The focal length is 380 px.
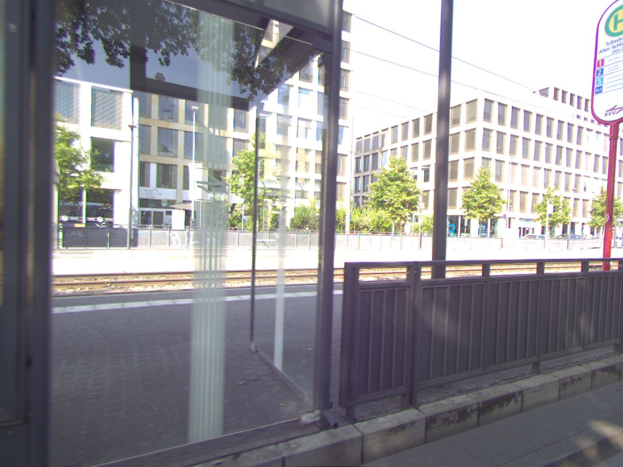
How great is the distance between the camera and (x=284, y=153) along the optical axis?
8.83 ft

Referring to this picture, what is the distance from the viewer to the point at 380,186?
35226 mm

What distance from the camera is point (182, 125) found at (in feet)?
6.09

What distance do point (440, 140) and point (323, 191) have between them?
1.17 m

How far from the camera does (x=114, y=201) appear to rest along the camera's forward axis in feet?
103

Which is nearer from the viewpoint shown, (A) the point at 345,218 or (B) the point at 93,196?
(B) the point at 93,196

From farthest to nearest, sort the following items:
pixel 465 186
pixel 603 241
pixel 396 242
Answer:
pixel 465 186 → pixel 603 241 → pixel 396 242

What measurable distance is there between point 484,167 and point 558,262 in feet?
77.9

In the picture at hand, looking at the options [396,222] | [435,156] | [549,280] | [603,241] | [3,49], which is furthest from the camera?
[396,222]

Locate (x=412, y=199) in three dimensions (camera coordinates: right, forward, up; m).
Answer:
(9.14, 34.10, 2.91)

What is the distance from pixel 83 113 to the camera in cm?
172

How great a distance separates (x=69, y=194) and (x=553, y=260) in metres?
22.8

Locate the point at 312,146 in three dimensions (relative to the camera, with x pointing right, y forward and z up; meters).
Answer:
(0.01, 2.25, 0.49)

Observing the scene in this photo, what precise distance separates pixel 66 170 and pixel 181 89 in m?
0.62

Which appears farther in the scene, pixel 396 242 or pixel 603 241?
pixel 603 241

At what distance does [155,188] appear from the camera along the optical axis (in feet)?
140

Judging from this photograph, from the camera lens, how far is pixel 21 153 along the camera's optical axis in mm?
1633

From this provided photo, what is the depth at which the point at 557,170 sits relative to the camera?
5800 centimetres

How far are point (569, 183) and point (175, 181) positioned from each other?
193 ft

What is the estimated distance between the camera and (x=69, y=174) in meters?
1.68

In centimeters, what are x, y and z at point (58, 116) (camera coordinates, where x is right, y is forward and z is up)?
(-103, 165, 46)

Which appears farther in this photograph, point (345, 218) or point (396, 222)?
point (396, 222)

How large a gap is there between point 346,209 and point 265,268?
22063 millimetres
